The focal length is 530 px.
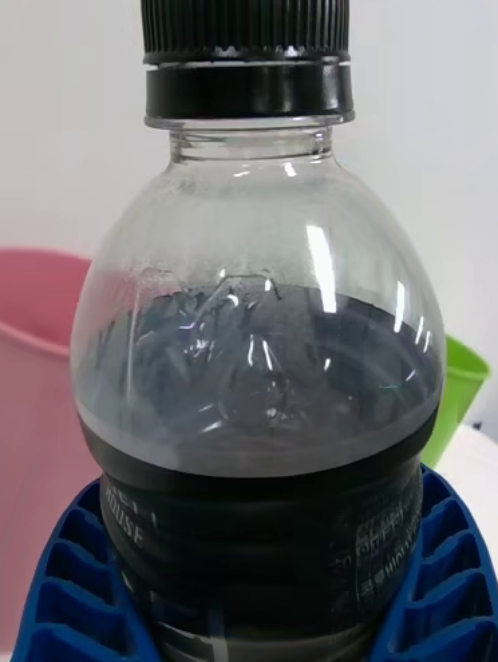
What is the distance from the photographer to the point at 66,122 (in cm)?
40.6

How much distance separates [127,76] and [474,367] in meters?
0.447

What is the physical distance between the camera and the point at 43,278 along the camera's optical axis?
1.274 ft

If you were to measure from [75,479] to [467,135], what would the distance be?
22.77 inches

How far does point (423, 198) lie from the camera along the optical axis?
633mm

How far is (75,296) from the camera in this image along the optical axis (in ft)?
1.334

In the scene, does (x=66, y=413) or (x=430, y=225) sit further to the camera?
(x=430, y=225)

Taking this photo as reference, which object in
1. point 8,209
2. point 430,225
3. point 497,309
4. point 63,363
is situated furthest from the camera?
point 497,309

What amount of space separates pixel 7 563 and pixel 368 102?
51.0 cm

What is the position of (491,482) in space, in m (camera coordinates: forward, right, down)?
(0.843, 0.393, 0.244)

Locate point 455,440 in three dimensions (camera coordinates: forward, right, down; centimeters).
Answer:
(94.2, 37.3, 19.7)

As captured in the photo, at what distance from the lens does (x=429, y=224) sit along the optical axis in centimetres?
65.8

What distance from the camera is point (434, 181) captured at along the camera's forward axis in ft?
2.060

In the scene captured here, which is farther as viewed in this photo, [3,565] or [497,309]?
[497,309]

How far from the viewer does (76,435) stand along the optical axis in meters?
0.294

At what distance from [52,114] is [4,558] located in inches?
12.24

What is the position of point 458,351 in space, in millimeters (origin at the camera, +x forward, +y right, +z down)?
(604, 244, 23)

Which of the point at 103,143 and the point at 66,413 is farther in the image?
the point at 103,143

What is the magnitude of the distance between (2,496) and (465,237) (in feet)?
2.067

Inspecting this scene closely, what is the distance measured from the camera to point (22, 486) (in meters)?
0.303

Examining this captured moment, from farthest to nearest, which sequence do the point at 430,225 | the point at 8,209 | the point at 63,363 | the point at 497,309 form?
the point at 497,309 > the point at 430,225 > the point at 8,209 > the point at 63,363

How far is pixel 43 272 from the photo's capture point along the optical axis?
0.386m

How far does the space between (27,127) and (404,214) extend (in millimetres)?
428
